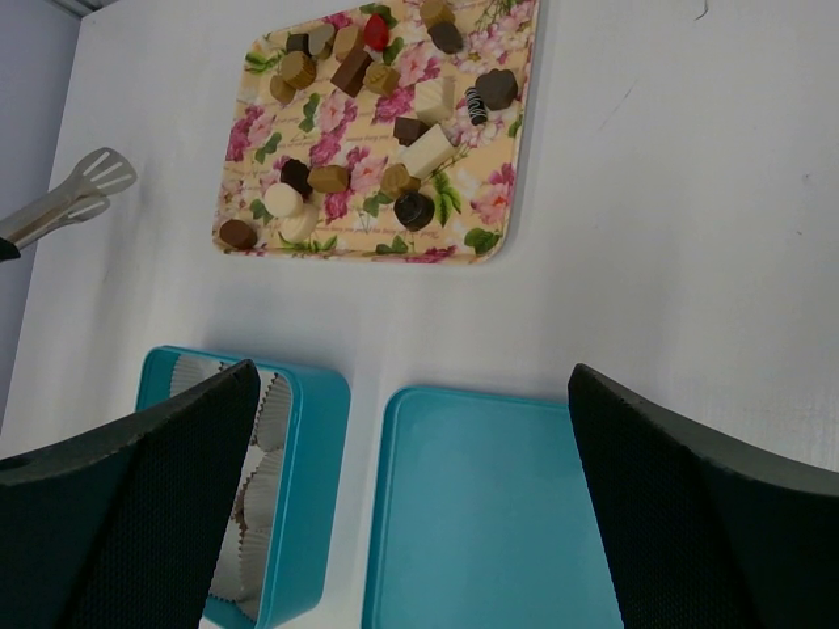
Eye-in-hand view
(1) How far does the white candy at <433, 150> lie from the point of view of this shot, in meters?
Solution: 0.36 meters
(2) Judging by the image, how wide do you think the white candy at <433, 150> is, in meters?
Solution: 0.02 meters
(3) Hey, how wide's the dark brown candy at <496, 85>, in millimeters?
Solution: 24 millimeters
